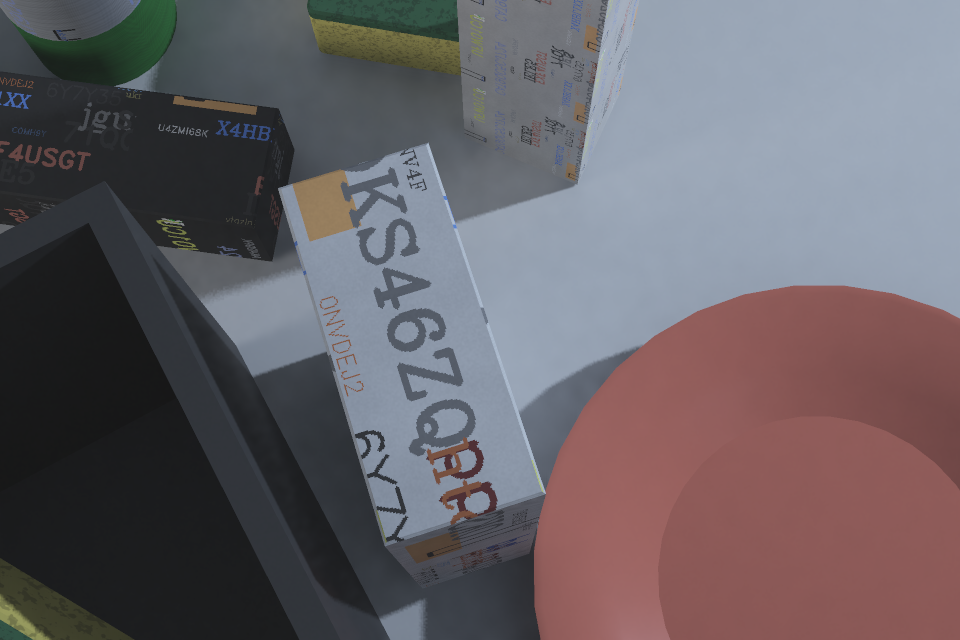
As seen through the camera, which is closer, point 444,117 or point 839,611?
point 839,611

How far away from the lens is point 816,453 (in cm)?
47.1

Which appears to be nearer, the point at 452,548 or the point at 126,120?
the point at 452,548

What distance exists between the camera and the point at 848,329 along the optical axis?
0.47m

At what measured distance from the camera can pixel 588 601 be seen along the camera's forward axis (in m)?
0.45

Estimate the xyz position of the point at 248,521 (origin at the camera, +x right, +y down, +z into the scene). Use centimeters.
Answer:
(-5.4, 4.7, 30.2)

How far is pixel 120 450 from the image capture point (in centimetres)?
47.6

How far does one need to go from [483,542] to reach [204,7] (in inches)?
10.62

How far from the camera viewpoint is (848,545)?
0.46m

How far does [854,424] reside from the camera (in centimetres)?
47.4

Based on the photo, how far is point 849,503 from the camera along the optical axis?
18.36 inches

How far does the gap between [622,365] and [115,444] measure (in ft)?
0.62

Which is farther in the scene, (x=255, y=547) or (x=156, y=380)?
(x=156, y=380)

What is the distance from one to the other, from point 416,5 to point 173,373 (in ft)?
0.73

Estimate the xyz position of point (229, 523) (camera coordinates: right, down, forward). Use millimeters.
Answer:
(-91, 74, 468)

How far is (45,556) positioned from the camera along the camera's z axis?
0.47 m

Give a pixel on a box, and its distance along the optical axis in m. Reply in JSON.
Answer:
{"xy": [416, 366], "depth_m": 0.317}

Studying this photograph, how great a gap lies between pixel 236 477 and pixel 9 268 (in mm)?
80
